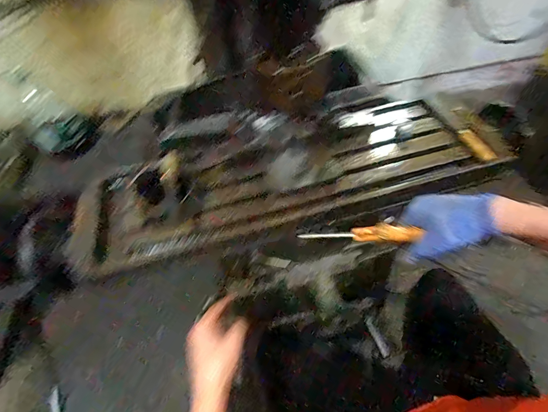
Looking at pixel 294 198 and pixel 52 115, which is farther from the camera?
pixel 52 115

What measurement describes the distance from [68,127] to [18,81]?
231 millimetres

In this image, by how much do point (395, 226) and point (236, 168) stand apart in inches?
12.40

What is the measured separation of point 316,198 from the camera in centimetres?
58.6

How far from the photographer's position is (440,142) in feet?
2.06

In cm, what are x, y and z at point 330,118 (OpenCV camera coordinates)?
(11.3, -17.4, 62.5)

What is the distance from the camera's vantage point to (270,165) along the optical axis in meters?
0.60

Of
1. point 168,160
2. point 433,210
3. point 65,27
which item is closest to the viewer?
point 433,210

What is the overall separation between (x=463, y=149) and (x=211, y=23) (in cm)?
59.9

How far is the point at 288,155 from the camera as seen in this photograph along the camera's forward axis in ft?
1.95

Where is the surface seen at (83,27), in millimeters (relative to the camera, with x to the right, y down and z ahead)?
(-772, -723, 1270)

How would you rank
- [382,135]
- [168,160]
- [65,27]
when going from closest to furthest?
[168,160], [382,135], [65,27]

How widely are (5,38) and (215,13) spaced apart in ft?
3.50

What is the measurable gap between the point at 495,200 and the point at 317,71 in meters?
0.45

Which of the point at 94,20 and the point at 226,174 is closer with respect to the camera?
the point at 226,174

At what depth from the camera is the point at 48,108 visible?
1.33m

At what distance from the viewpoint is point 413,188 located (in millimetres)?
580

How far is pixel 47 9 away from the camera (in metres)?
1.22

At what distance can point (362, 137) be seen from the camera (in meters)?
0.64

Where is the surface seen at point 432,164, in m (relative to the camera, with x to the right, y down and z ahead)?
(0.303, -0.080, 0.598)

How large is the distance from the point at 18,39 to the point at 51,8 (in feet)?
0.56

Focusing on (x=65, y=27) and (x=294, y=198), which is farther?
(x=65, y=27)

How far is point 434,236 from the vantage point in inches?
15.45
